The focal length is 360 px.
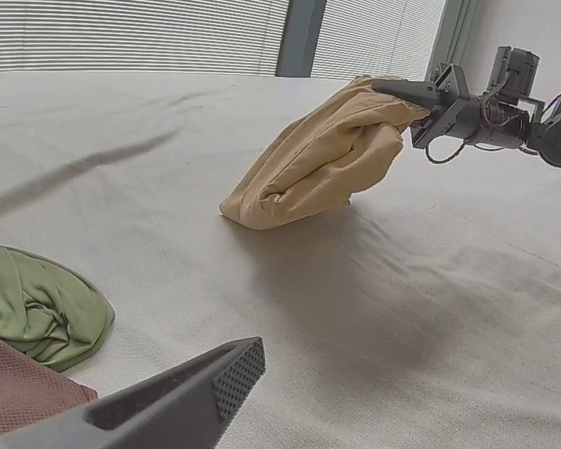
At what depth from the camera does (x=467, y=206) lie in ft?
1.894

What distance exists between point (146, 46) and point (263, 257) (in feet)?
3.559

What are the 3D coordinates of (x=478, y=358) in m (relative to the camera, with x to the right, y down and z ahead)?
(0.178, 0.138, 0.306)

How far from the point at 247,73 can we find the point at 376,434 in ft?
4.763

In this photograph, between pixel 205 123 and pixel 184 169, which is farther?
pixel 205 123

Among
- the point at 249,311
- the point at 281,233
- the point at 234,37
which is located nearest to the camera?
the point at 249,311

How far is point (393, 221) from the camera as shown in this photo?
514 mm

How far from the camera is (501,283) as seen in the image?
0.400 metres

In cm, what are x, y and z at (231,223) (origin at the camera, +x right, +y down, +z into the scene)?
(-6.0, 0.0, 46.7)

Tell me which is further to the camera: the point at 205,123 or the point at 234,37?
the point at 234,37

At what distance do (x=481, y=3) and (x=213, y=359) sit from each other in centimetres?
236.5

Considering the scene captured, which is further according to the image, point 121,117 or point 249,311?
point 121,117

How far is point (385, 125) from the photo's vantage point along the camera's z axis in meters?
0.329

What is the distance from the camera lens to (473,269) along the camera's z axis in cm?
42.6

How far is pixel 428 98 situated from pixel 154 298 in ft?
1.107

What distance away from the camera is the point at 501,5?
5.171 ft

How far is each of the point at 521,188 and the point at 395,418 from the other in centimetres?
64.8

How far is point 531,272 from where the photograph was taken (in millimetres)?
418

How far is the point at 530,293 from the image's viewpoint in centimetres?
38.3

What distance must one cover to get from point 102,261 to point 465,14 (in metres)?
2.188

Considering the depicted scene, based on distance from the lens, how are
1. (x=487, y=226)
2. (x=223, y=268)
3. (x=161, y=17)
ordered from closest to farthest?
(x=223, y=268), (x=487, y=226), (x=161, y=17)

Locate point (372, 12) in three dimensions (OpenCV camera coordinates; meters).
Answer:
(0.397, -1.047, 1.559)

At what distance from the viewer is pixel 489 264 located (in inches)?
17.13
